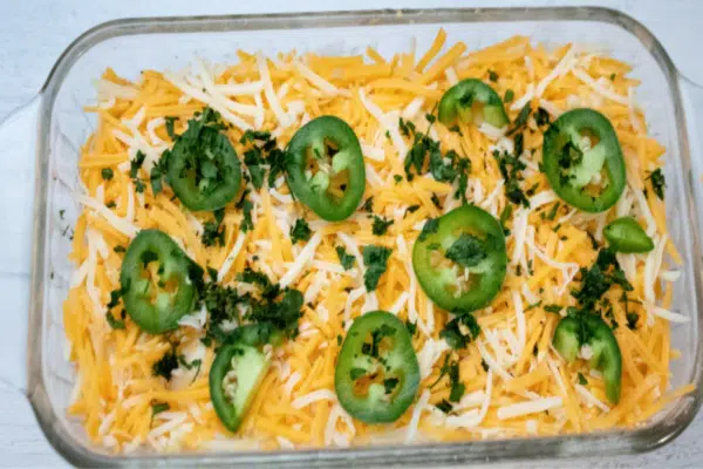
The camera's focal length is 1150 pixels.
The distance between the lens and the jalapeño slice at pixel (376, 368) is 35.1 cm.
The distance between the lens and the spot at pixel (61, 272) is 37.5 cm.
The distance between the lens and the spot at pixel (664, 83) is 38.9 cm.
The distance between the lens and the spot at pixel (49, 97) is 37.8 cm.
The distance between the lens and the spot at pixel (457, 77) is 38.2 cm.
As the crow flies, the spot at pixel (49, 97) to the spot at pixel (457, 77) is 13.5 cm.
